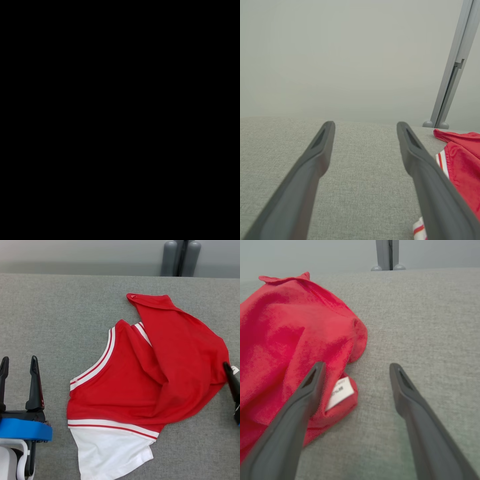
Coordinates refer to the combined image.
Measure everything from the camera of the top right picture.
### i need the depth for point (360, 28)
21.3 in

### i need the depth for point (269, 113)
29.4 in

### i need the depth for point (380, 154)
11.4 in

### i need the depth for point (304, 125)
15.3 in

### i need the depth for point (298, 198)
2.5 in

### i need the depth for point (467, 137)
12.2 in

